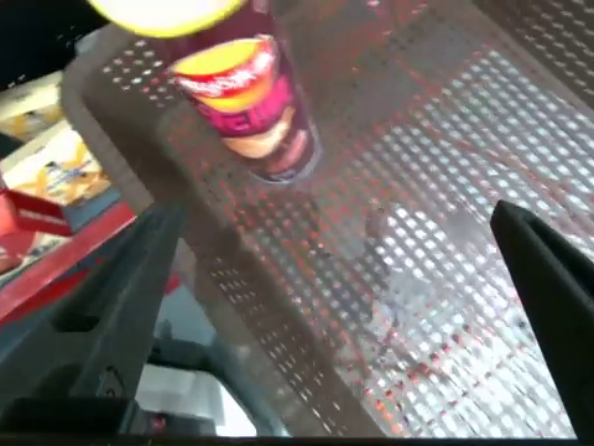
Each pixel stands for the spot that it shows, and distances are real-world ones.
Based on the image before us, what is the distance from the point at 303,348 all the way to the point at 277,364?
0.226 feet

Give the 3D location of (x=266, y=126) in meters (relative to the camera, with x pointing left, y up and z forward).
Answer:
(0.018, 0.058, 0.244)

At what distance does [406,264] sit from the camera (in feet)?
1.216

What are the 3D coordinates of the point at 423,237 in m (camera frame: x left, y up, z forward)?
(-0.119, -0.013, 0.374)

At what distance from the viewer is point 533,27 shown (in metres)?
0.372

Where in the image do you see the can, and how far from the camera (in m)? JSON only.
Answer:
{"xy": [245, 99], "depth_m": 0.205}

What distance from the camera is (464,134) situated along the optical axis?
38.7 cm

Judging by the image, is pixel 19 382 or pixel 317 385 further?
pixel 317 385

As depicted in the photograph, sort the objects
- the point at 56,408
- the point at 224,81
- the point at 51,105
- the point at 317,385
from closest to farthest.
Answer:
the point at 56,408 → the point at 224,81 → the point at 317,385 → the point at 51,105

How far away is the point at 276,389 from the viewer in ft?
0.850

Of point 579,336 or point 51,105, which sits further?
point 51,105

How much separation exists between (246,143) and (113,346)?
0.193 meters

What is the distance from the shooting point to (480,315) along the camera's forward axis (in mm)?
353

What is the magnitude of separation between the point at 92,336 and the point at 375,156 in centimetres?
34.9

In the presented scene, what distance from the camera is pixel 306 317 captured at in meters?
0.369

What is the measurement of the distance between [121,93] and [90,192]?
0.384 meters

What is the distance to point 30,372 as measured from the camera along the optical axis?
0.223 ft

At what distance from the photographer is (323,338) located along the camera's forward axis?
0.364 metres
